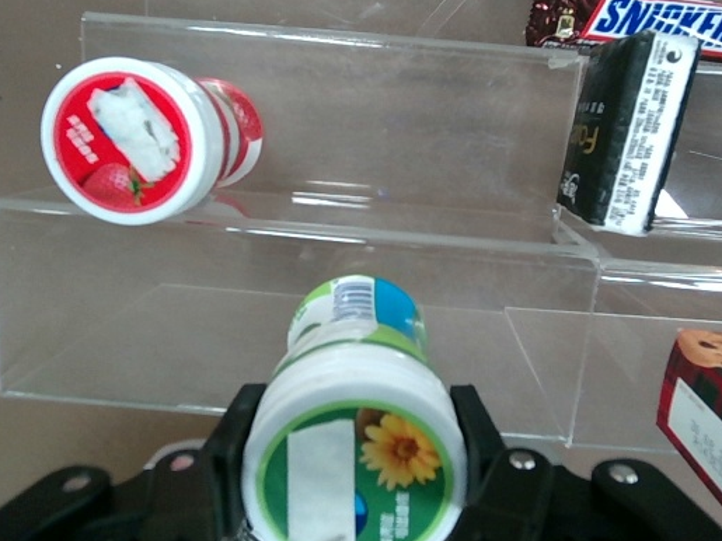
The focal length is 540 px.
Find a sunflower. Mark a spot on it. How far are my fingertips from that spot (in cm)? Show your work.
Where the fingertips would meet: at (362, 406), depth: about 15.5 cm
Sunflower: at (400, 450), depth: about 12.5 cm
Forward = object depth - fingertip depth = 12.5 - 15.5 = -3.0 cm
Right of the fingertips: about 1.1 cm
Down from the fingertips: about 0.0 cm
Distance = sqrt(forward^2 + right^2 + down^2) = sqrt((-3.0)^2 + 1.1^2 + 0.0^2) = 3.2 cm
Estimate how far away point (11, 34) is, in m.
0.332
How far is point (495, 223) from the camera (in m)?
0.262
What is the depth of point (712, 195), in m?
0.332
